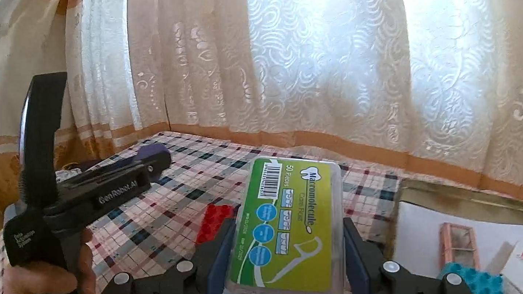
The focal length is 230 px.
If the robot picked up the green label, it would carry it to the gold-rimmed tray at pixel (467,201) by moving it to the right in the frame.
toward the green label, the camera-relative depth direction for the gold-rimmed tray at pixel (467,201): closer
